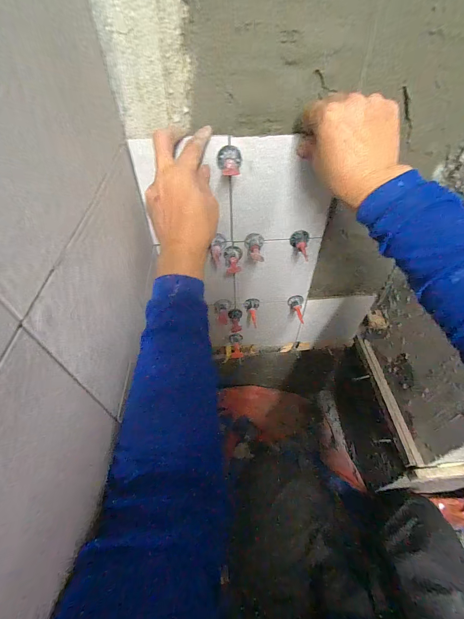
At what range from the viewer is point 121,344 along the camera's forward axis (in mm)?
288

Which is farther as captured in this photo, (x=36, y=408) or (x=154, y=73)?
(x=154, y=73)

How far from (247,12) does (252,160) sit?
132mm

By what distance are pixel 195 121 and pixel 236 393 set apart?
0.75m

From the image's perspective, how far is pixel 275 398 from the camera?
0.91 m

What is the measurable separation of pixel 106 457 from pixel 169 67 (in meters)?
0.41

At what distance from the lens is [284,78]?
0.32m

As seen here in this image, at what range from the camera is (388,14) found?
11.54 inches

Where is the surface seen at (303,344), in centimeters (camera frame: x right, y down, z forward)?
(18.6, 9.4, 69.9)

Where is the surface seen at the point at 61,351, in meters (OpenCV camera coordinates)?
(-0.115, 0.030, 0.187)

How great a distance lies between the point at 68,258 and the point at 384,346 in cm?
63.5

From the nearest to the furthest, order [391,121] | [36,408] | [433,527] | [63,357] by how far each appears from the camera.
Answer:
[36,408], [63,357], [391,121], [433,527]

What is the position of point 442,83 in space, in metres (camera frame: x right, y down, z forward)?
(0.257, -0.274, 0.341)

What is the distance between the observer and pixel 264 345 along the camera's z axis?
70.0cm

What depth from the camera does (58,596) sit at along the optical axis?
0.528ft

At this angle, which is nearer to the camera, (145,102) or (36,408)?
(36,408)

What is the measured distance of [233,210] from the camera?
16.55 inches

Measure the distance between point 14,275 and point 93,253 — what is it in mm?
95

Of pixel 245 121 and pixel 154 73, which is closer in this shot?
pixel 154 73

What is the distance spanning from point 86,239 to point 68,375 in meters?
0.11

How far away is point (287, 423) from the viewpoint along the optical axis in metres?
0.91

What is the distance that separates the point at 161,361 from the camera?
11.19 inches

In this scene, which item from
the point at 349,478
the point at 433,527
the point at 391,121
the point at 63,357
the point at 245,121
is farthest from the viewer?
the point at 349,478
